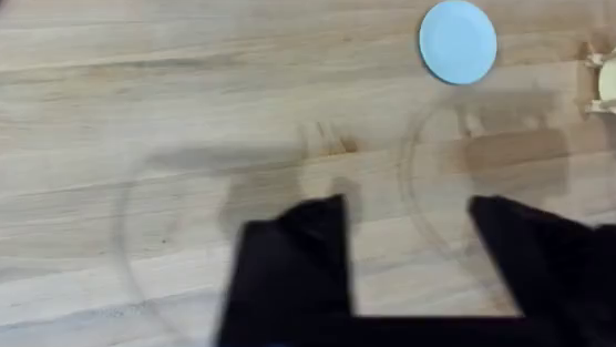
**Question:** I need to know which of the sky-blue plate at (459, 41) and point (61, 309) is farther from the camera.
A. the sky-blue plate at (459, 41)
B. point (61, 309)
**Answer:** A. the sky-blue plate at (459, 41)

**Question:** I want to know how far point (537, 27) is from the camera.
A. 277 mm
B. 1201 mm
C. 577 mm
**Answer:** C. 577 mm

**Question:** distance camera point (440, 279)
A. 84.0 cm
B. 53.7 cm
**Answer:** B. 53.7 cm

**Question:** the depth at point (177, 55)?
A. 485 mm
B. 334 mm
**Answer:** A. 485 mm

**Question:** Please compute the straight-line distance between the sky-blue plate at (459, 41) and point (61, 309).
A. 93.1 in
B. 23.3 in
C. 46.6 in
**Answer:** B. 23.3 in

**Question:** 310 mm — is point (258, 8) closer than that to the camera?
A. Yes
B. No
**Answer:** B. No

